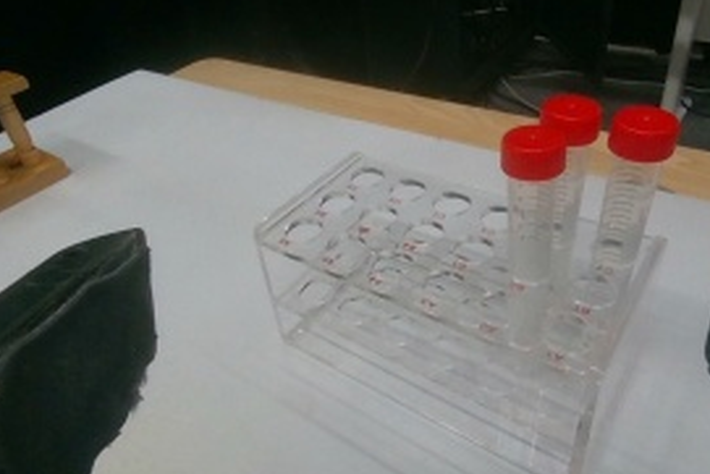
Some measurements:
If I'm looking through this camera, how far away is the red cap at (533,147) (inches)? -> 7.1 inches
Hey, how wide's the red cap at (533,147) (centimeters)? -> 1.9 centimeters
